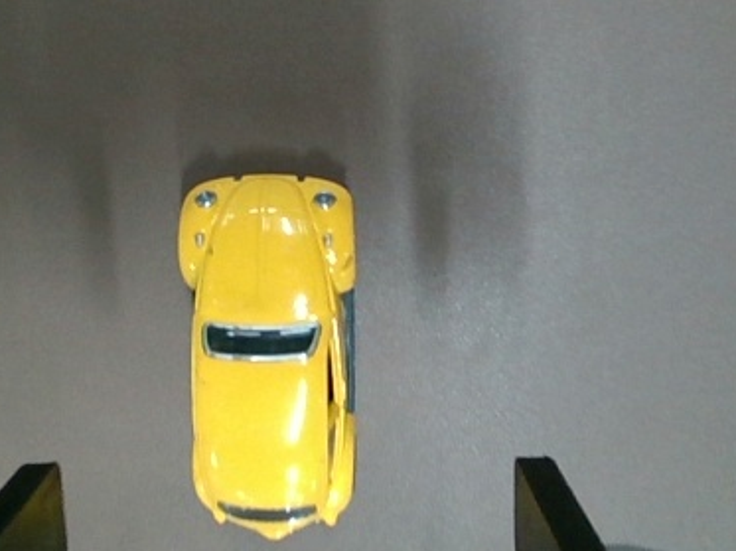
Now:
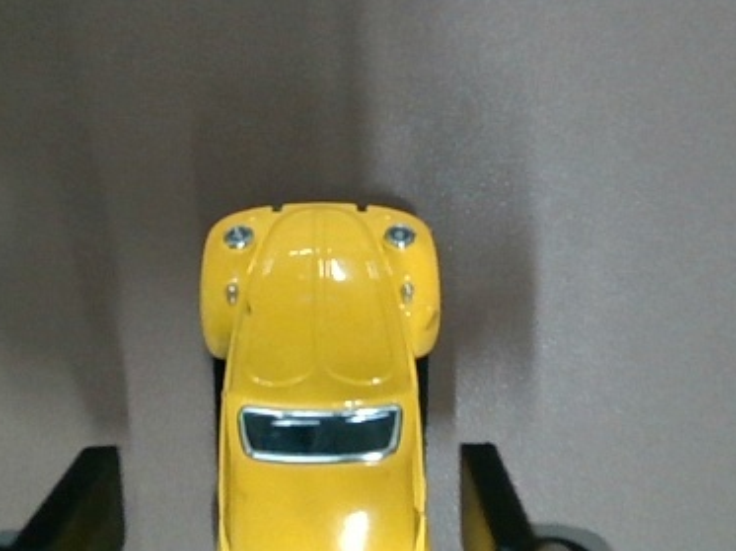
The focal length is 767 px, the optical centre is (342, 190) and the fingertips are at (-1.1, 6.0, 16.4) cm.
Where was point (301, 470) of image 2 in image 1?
[245, 367]
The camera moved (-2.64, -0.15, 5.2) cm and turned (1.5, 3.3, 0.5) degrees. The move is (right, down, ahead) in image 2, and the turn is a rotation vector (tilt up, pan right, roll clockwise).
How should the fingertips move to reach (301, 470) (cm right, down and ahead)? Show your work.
In image 1: (245, 367)
Lens distortion: small
Corrected for the turn = (245, 367) rotated by (-1.5, -3.3, -0.5) degrees = (201, 391)
Parallax in x = 201 - 301 = -100 px
Pixels from centre = 201 - 342 = -141 px
Depth = (focal length × move right - pixels from centre × move ahead) / parallax = (767 × (-2.64) - (-141) × 5.2) / (-100) = (-2024.88 - (-733.2)) / (-100) = -1291.68 / (-100) = 12.9 cm
Right of the camera = (x - centre x) × depth / focal length = (301 - 342) × 12.9 / 767 = -0.7 cm
Down from the camera = (y - centre y) × depth / focal length = (470 - 190) × 12.9 / 767 = 4.7 cm
From the fingertips = (right, down, depth) - fingertips = (-0.7, 4.7, 12.9) - (-1.1, 6.0, 16.4) = (0.4, -1.3, -3.5) cm
Would closing now pinch that exact spot? maybe
